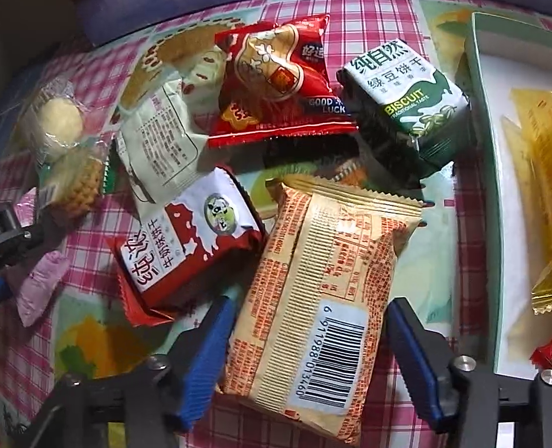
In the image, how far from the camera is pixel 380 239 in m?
0.106

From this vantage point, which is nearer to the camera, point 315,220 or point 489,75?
point 315,220

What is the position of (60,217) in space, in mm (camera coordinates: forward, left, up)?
(168, 142, 3)

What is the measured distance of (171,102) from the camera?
17.6 cm

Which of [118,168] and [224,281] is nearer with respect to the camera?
[224,281]

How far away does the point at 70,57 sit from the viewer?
0.315 m

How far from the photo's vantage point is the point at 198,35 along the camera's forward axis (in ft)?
0.742

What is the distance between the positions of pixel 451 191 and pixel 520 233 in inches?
1.60

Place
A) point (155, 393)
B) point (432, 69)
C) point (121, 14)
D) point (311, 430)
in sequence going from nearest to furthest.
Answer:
point (155, 393)
point (311, 430)
point (432, 69)
point (121, 14)

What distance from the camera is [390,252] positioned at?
110 mm

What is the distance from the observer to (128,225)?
17.6 centimetres

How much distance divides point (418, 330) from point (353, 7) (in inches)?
8.97

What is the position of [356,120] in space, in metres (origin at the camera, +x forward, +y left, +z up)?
(0.151, -0.041, 0.054)

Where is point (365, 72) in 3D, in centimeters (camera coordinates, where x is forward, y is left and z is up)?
(13.7, -4.4, 7.6)

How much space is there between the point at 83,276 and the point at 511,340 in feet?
0.797

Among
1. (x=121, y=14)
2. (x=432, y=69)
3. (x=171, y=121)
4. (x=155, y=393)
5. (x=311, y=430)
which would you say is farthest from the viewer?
(x=121, y=14)

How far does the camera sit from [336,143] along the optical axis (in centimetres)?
15.6

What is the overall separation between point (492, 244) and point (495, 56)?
5.49 inches

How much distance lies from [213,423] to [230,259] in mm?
81

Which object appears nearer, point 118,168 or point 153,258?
point 153,258

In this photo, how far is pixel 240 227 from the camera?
0.126 meters

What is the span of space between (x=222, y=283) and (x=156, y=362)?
72 millimetres

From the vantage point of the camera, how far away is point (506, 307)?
4.10 inches
